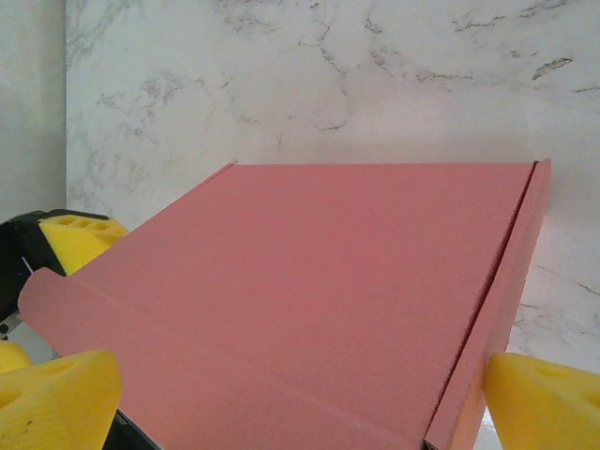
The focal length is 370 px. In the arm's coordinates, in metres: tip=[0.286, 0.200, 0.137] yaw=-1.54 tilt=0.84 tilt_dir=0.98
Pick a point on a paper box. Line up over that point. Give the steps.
Paper box: pixel (298, 307)
Spot straight below the gripper: (309, 367)
Gap right in the image ~ -0.018 m
Gap up in the image ~ 0.012 m
Image right, in the arm's axes = (cos(yaw), sin(yaw)) = (cos(-1.54), sin(-1.54)) = (0.031, -1.000)
Image up, in the arm's axes = (-sin(yaw), cos(yaw)) = (1.000, 0.031)
Move = gap right * image right + gap up * image up = -0.018 * (0.031, -1.000) + 0.012 * (1.000, 0.031) = (0.011, 0.018) m
Target = tip + move = (0.286, 0.200) + (0.011, 0.018) = (0.297, 0.218) m
Distance to move = sqrt(0.011**2 + 0.018**2) = 0.021 m
Lined up already (within 0.02 m)? 0.021 >= 0.02, so no
